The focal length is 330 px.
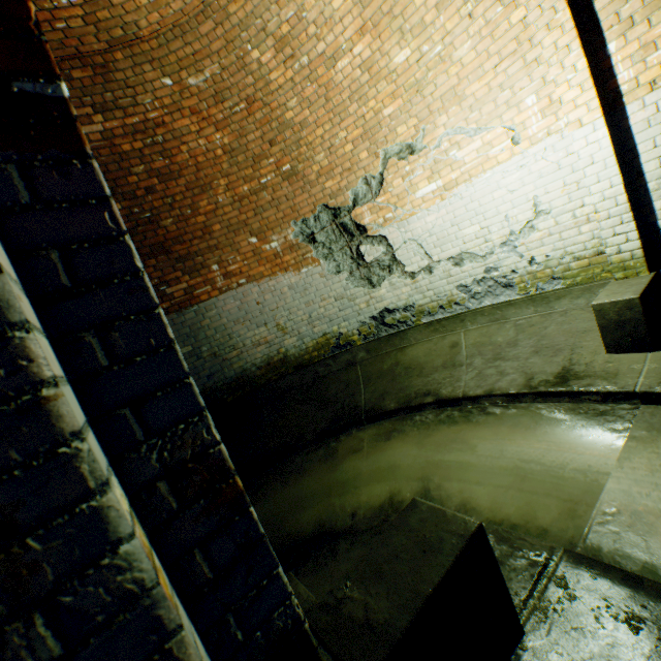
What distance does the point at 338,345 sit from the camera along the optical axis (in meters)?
5.65

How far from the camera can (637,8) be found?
2754 millimetres

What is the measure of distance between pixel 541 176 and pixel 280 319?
4.02 m

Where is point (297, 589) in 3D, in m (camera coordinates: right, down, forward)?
(-0.15, 1.18, 1.51)

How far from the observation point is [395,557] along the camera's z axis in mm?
1306

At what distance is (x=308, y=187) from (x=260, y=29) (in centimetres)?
188

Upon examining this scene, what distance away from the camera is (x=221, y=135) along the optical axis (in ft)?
14.8

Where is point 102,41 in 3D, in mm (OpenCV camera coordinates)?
(-2152, -2728, 3123)

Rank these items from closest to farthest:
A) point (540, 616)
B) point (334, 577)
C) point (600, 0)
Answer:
point (540, 616) → point (334, 577) → point (600, 0)

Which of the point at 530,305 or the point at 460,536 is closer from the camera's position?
the point at 460,536

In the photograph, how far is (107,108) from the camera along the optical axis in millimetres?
3787

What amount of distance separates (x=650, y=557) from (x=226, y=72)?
5535 mm

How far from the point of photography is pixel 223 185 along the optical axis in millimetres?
4938

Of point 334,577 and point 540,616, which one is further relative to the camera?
point 334,577

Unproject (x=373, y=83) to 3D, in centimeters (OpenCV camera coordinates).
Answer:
(53, -306, 409)

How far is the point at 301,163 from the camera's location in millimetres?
4902

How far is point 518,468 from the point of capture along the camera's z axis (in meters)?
2.49

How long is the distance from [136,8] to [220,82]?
44.5 inches

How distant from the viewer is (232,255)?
17.5ft

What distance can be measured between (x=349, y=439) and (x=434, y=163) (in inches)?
147

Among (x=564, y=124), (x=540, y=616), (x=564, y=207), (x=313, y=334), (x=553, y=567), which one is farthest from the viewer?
(x=313, y=334)

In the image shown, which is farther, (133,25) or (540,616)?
(133,25)

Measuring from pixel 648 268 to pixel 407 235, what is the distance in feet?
8.84
